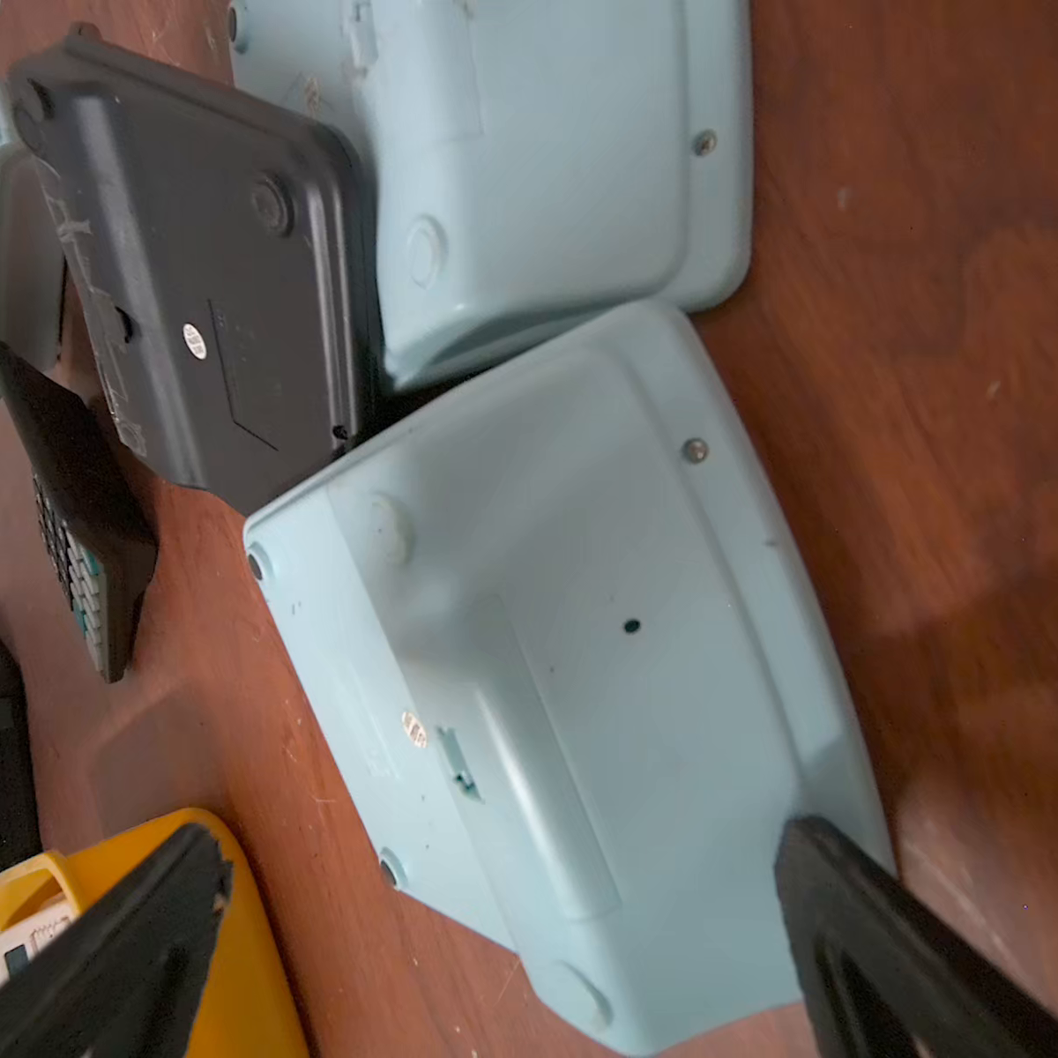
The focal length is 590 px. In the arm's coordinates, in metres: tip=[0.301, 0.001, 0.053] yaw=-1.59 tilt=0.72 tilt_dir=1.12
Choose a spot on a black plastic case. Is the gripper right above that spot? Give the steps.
Black plastic case: pixel (208, 196)
Spot straight below the gripper: (540, 827)
Error right in the picture ≈ -0.088 m
Error up in the picture ≈ 0.108 m
Picture right, in the arm's axes = (cos(yaw), sin(yaw)) = (cos(-1.59), sin(-1.59)) = (-0.019, -1.000)
Picture up, in the arm's axes = (-sin(yaw), cos(yaw)) = (1.000, -0.019)
Move = error right * picture right + error up * picture up = -0.088 * (-0.019, -1.000) + 0.108 * (1.000, -0.019) = (0.110, 0.086) m
Goal = tip + move = (0.301, 0.001) + (0.110, 0.086) = (0.411, 0.087) m
Distance to move = sqrt(0.110^2 + 0.086^2) = 0.140 m
Lined up (within 0.02 m)? 0.140 >= 0.02, so no
